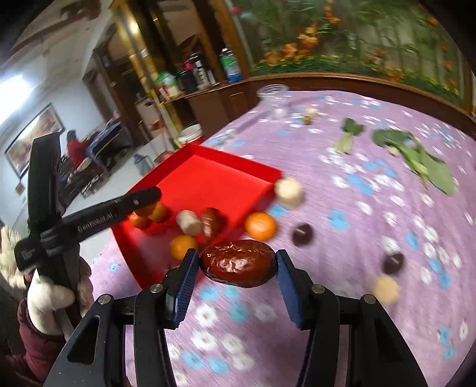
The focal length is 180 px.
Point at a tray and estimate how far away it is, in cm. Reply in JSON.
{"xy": [199, 178], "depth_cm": 33.2}
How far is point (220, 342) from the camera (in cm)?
14.4
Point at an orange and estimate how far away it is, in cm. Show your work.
Position in the image: (260, 225)
Edge pixels: (246, 219), (275, 233)
Apparent span = √((275 - 246)² + (233 - 219)²) = 32 px
Physical span ≈ 3.8 cm
Distance from the camera = focal length · physical span / apparent span = 180 · 3.8 / 32 = 21.4 cm
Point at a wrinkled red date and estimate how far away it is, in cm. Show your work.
Position in the image: (247, 262)
Edge pixels: (235, 241), (241, 287)
Apparent span = √((241 - 235)² + (287 - 241)²) = 46 px
Physical span ≈ 2.9 cm
Distance from the camera = focal length · physical span / apparent span = 180 · 2.9 / 46 = 11.3 cm
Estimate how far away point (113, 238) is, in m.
0.300
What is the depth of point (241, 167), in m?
0.304
